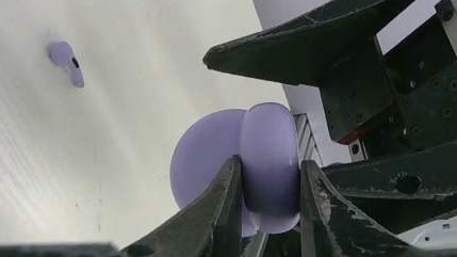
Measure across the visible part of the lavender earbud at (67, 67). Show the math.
Actual span ≈ 3.2 cm
Endpoints: (55, 42), (77, 86)
Apparent span = √((77 − 55)² + (86 − 42)²) = 49 px
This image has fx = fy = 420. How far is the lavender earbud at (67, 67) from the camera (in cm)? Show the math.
Distance = focal length × actual span ÷ apparent span = 420 × 3.2 ÷ 49 = 27.4 cm
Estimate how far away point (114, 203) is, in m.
0.296
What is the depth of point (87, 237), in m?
0.268
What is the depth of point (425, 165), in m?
0.160
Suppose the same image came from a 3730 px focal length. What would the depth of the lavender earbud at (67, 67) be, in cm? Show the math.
Distance = focal length × actual span ÷ apparent span = 3730 × 3.2 ÷ 49 = 243.6 cm
